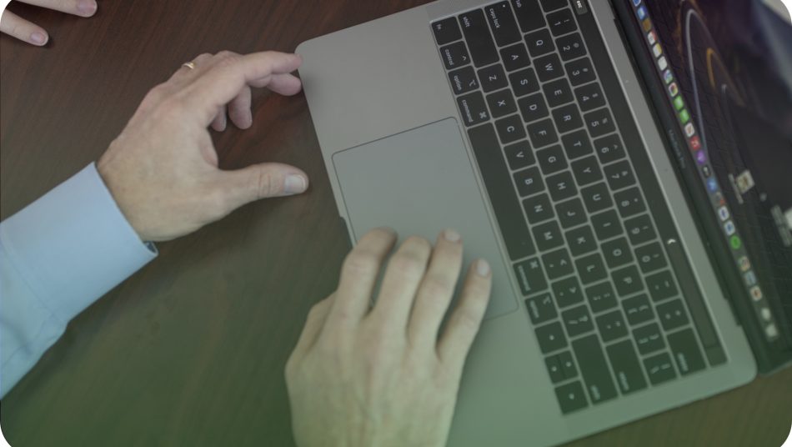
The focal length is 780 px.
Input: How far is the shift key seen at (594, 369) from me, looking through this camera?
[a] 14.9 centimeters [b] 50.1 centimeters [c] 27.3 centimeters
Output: [b] 50.1 centimeters
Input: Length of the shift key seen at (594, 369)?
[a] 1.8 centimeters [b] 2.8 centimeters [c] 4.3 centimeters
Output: [c] 4.3 centimeters
